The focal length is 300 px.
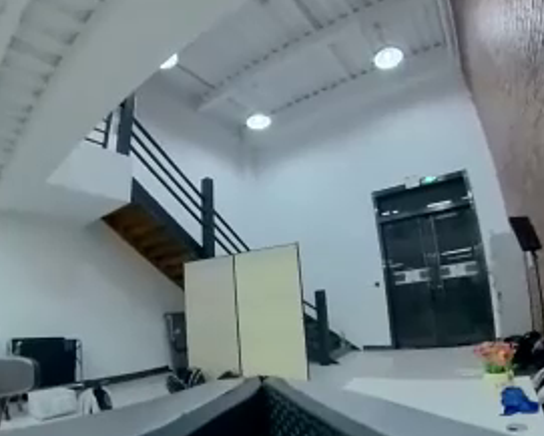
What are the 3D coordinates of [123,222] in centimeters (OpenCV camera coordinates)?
(-239.4, 4.9, 456.9)

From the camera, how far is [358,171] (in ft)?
21.585

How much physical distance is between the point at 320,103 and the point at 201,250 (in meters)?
4.744

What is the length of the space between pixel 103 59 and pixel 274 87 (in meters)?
5.925

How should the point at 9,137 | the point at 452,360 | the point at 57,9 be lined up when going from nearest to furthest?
the point at 57,9 → the point at 9,137 → the point at 452,360

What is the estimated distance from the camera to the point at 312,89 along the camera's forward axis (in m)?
7.096

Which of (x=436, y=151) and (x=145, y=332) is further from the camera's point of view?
(x=436, y=151)

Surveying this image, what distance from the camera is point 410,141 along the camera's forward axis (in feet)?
19.828

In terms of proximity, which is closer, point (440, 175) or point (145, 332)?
point (145, 332)

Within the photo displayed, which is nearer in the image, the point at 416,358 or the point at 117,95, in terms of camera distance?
the point at 117,95

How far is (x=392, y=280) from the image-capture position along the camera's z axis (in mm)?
5857

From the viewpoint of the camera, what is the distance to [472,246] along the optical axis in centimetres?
509.1

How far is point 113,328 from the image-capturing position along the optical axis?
14.033 ft

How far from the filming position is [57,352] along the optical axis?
311.8cm

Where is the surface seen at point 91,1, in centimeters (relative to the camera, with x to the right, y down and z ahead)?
(-110.0, -135.7, 148.1)

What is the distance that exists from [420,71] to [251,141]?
4654 mm

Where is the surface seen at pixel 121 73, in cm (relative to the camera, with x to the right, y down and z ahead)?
(-90.8, -89.0, 163.7)

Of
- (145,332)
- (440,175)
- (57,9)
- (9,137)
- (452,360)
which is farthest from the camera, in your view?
(440,175)

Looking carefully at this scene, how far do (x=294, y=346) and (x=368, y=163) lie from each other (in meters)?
4.646

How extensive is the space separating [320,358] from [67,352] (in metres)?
3.993

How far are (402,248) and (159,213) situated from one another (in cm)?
464.8

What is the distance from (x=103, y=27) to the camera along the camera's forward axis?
4.293 feet

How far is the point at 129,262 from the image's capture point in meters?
4.868
